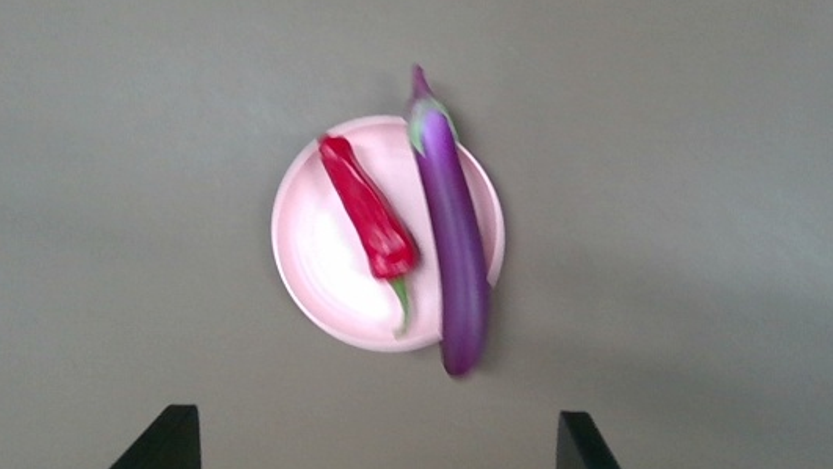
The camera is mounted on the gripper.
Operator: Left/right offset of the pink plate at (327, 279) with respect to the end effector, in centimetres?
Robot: 7.2 centimetres to the left
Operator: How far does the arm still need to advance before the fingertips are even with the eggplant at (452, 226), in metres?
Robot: 0.319 metres
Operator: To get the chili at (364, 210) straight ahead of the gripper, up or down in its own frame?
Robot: up
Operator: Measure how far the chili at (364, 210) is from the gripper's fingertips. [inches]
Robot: 13.6 inches
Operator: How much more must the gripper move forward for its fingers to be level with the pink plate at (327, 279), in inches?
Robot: 15.0 inches
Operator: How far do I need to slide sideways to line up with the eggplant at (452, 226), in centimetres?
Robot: 3.7 centimetres to the right
